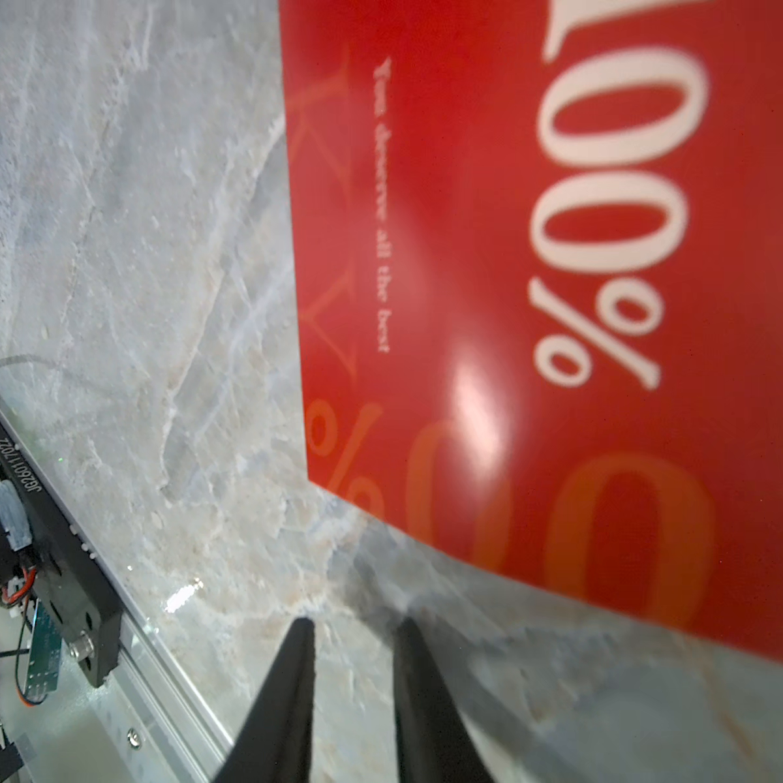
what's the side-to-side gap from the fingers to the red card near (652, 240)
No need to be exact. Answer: right: 3 centimetres
